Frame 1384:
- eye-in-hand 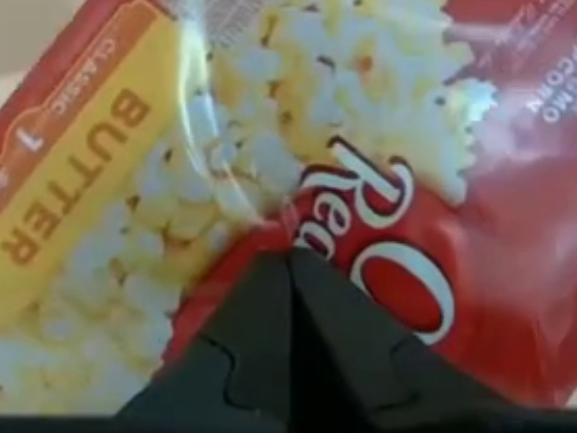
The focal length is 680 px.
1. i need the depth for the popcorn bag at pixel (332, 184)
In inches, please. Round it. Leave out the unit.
4
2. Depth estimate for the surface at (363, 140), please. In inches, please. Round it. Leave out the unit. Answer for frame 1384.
4
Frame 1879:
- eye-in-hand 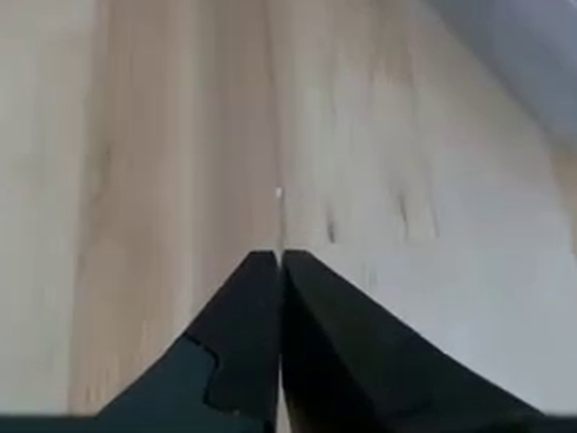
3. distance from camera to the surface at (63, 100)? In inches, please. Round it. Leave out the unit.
11
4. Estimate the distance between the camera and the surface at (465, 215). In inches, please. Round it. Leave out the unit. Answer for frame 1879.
10
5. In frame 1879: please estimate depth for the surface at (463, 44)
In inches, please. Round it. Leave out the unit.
11
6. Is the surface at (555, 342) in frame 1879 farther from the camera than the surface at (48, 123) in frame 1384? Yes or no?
yes
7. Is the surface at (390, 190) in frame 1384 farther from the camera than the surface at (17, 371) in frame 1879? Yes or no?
no
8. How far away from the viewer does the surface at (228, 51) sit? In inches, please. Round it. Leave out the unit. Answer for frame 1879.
11
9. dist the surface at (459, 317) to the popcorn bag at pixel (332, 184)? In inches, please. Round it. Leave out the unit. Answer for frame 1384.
1
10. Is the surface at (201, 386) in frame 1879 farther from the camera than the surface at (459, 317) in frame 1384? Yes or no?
no
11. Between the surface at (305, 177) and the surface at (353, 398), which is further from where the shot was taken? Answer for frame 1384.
surface at (305, 177)
